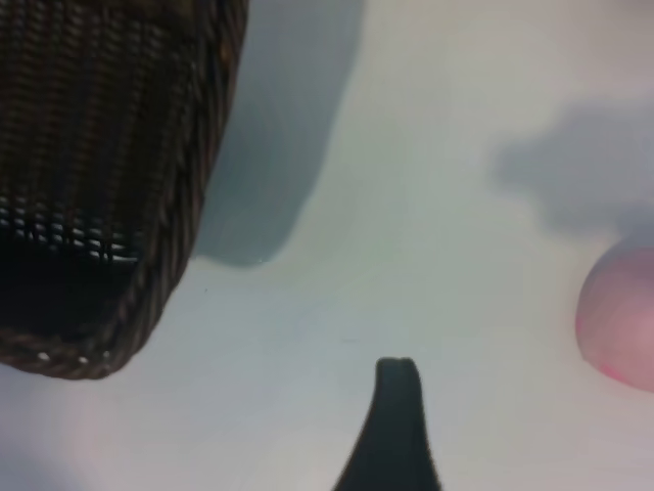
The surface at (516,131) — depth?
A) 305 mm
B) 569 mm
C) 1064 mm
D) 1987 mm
A
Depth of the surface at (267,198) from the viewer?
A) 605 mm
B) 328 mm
B
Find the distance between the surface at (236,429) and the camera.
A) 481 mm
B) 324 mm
B
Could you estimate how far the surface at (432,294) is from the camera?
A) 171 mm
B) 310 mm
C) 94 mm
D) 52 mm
B
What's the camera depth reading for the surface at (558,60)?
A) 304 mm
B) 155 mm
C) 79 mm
A
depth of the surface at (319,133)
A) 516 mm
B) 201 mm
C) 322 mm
C
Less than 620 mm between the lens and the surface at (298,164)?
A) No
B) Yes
B
